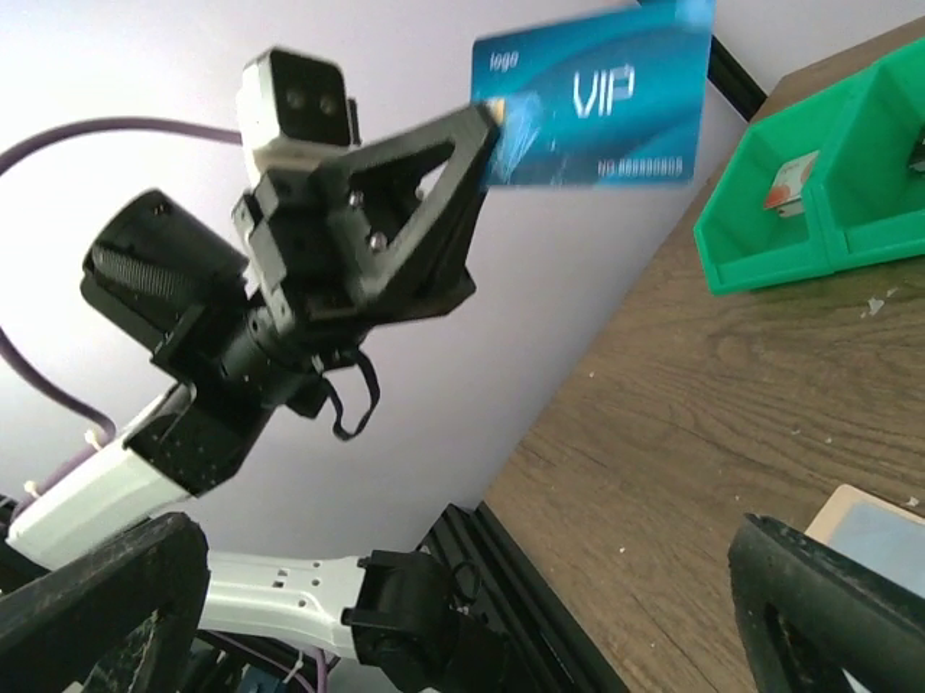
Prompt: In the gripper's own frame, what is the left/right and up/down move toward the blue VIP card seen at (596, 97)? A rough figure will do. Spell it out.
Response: Right: two inches / up: three inches.

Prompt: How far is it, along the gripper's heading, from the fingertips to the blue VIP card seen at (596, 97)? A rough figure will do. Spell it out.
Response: Five inches.

